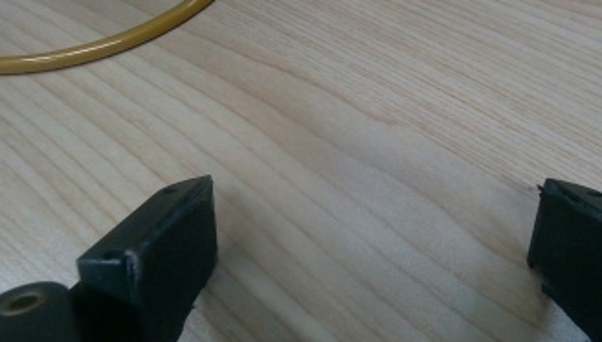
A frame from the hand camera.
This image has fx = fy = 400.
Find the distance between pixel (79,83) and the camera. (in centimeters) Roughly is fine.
18 cm.
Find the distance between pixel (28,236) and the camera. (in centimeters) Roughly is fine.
15 cm.
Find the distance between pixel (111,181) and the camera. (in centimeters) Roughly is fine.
15 cm.
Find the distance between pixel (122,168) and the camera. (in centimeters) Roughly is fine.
16 cm.
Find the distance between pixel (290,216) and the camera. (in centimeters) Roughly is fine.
14 cm.
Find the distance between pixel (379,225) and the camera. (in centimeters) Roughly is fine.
13 cm.
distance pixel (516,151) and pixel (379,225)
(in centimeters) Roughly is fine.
6 cm.
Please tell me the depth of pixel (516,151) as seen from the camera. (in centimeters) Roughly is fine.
14 cm.
